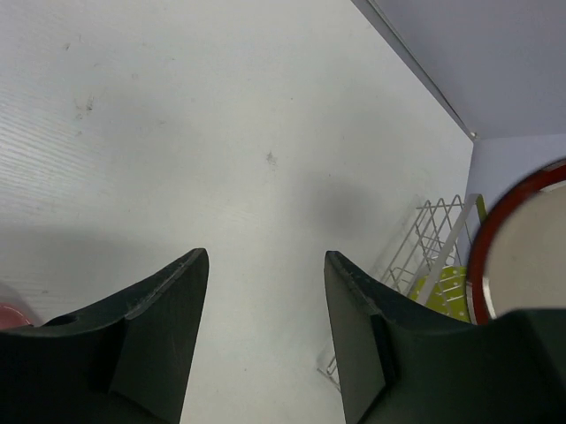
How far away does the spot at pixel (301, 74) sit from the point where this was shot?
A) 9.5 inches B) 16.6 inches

B

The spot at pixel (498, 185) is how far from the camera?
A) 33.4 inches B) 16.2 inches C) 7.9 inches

A

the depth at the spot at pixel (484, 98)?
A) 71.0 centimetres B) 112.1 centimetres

A

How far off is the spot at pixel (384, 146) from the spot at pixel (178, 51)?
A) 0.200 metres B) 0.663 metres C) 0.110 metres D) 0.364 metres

D

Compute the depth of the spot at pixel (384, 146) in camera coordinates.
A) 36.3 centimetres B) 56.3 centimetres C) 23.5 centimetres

B

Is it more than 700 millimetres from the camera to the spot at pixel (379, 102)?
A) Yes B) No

B

